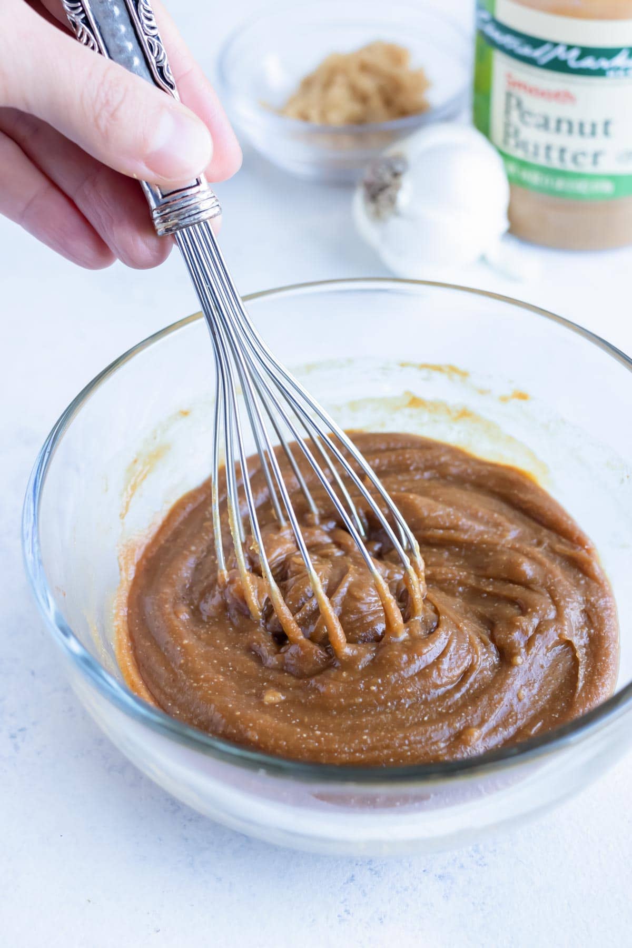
Prompt: how wide would u say the garlic bulb is
Use metres. Tell me briefly.
Response: That'd be about 0.055 meters.

Prompt: What distance is the garlic bulb from the camera at, in metres? Tell me briefly.
Response: Around 0.501 meters.

Prompt: How long is it, the peanut dipping sauce @ x=381, y=687, in metres? Tell me briefly.
Response: It's about 0.130 meters long.

Prompt: How far does the peanut dipping sauce @ x=381, y=687 lie from the point of view of this shot, in metres? Tell me briefly.
Response: 0.360 meters from the camera.

Prompt: Now find how far the garlic bulb @ x=433, y=201 is from the peanut dipping sauce @ x=381, y=687. Use metres. Tell me briefly.
Response: I get 0.207 meters.

